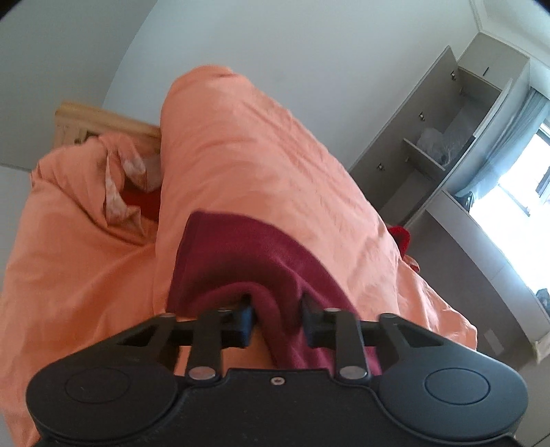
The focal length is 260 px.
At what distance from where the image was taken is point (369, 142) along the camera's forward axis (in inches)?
68.03

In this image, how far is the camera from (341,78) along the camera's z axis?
4.176 ft

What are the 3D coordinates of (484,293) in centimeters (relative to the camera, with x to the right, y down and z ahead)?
(168.5, 46.0, 160.2)

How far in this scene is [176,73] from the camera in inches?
36.11

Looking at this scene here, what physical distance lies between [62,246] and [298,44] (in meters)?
1.32

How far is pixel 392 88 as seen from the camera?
56.65 inches

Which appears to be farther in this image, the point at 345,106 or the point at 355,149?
the point at 355,149

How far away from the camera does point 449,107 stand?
1.74 m

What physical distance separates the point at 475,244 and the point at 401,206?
95.1 cm

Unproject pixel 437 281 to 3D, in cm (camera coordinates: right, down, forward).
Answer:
(136.3, 38.3, 193.2)

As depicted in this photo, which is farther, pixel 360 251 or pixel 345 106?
pixel 345 106

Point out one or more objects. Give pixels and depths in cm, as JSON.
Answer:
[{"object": "orange duvet roll", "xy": [240, 144], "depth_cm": 29.8}, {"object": "wooden headboard", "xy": [103, 120], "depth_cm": 34.4}, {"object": "orange bedding", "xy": [85, 274], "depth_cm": 22.4}]

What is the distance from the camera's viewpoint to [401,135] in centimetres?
178.0

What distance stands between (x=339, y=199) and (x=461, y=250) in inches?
75.33

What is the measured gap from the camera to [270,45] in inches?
38.89

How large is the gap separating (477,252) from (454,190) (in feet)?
1.86

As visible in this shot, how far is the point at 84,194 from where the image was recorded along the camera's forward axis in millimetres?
267

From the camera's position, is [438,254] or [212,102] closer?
[212,102]
